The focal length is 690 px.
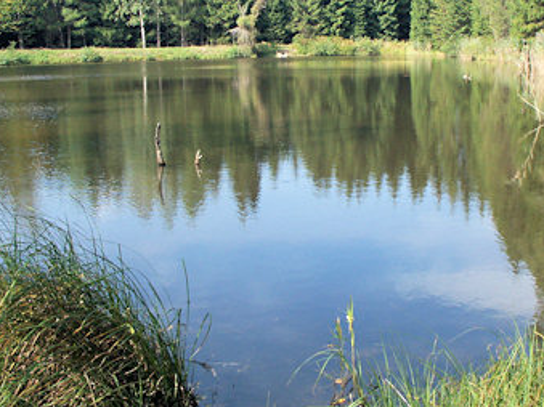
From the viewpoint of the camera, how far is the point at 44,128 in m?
17.9

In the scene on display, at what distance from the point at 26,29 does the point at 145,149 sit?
1414 inches

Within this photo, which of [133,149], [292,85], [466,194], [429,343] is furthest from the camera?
[292,85]

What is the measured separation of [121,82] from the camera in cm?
3000

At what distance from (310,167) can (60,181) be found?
14.6 ft

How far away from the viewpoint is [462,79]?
2901cm

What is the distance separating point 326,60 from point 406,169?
36.4 meters

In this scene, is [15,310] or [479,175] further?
[479,175]

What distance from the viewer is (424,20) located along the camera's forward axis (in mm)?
52623

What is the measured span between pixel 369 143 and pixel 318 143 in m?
1.16

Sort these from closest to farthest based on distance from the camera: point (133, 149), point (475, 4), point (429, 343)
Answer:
point (429, 343), point (133, 149), point (475, 4)

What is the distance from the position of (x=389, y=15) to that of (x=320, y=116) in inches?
1574

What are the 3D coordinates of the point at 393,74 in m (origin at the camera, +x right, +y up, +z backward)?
(6.01, 6.37, -33.34)

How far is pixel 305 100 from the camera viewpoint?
76.2ft

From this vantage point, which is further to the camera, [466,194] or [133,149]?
[133,149]

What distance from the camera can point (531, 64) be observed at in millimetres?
25948

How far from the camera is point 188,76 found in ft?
110

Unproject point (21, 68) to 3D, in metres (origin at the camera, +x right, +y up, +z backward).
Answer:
(-14.01, 7.68, -39.89)

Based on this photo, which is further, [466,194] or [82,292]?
[466,194]

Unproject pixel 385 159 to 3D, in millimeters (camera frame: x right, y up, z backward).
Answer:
(2267, 880, -13542)

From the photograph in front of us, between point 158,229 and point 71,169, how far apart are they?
179 inches

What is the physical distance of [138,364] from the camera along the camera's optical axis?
4248 millimetres

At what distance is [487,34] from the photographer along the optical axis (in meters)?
43.5
